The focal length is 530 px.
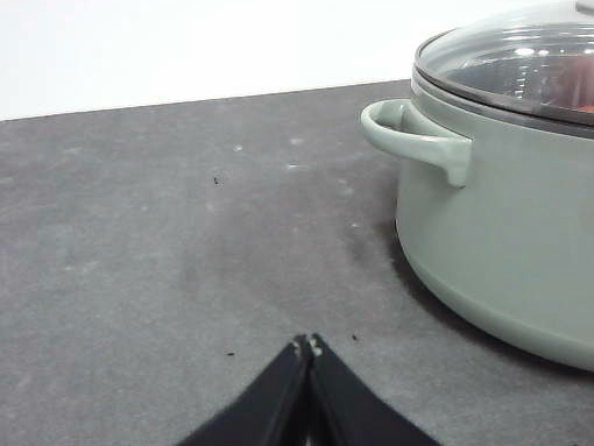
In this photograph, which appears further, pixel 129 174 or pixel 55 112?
pixel 55 112

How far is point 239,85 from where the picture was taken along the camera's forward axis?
0.786m

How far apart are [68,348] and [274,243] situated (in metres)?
0.161

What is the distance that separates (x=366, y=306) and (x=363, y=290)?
0.057 feet

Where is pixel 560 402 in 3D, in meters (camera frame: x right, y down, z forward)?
(0.132, 0.090, 0.260)

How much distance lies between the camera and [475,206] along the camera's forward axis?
0.256 meters

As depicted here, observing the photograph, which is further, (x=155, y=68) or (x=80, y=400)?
(x=155, y=68)

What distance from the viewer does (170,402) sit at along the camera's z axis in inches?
10.83

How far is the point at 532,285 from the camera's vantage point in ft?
0.809

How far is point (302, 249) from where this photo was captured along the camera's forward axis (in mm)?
399

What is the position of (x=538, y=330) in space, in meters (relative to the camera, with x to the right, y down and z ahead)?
(0.117, 0.052, 0.254)

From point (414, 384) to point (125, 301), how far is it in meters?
0.196

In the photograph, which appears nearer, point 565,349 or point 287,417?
point 287,417

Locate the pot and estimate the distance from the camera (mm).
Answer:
(543, 245), 236 mm

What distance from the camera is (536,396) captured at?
0.264 m

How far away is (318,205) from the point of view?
1.516 feet

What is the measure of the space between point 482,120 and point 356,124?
16.08 inches

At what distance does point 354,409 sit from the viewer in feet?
0.295
